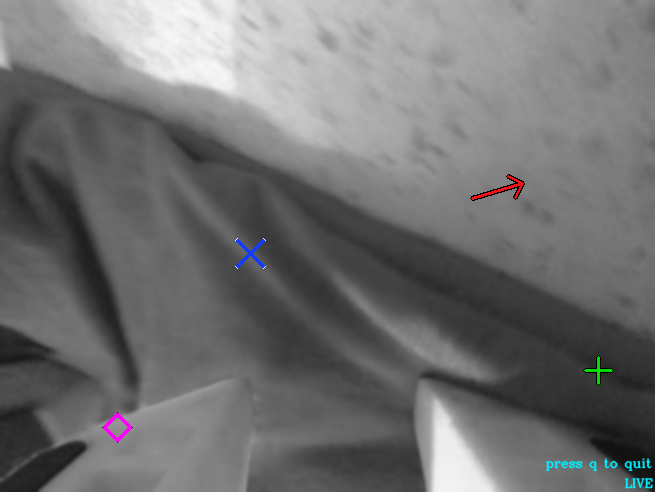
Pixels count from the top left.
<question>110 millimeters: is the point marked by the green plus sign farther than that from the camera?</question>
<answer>no</answer>
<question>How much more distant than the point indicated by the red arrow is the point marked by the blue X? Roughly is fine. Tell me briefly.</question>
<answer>Around 37 millimeters deeper.</answer>
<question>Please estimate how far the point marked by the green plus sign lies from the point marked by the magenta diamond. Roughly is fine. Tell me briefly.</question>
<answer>My estimate is 81 millimeters.</answer>
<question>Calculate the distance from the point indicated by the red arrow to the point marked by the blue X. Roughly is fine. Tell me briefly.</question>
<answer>That's roughly 65 millimeters.</answer>
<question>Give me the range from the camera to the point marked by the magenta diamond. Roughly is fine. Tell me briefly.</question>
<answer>I'd say 68 millimeters.</answer>
